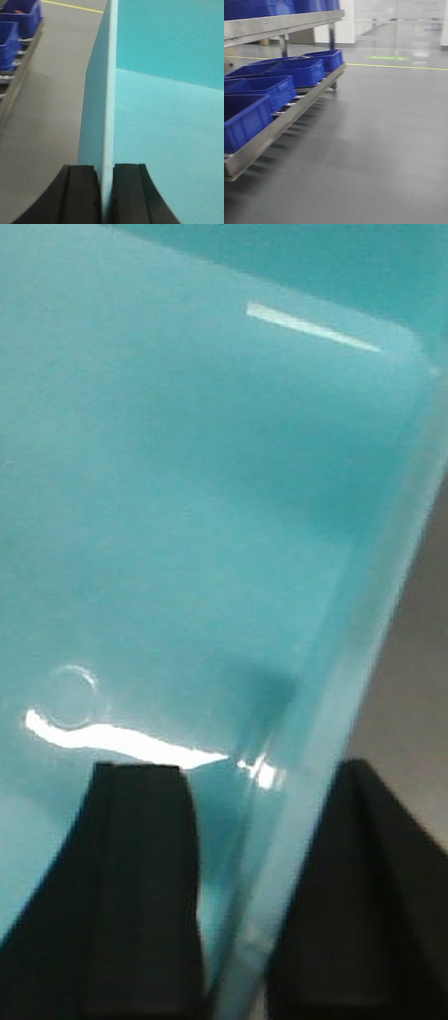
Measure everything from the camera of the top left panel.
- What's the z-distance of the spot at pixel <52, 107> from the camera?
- The camera is 167.6cm from the spot at pixel <52, 107>.
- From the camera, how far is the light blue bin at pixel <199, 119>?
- The depth is 26.1cm.
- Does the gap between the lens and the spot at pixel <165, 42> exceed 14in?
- No
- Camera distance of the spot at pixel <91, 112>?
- Close to 19.6cm.
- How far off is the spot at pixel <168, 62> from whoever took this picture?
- It's 26.2cm away.
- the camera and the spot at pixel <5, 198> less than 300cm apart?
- Yes
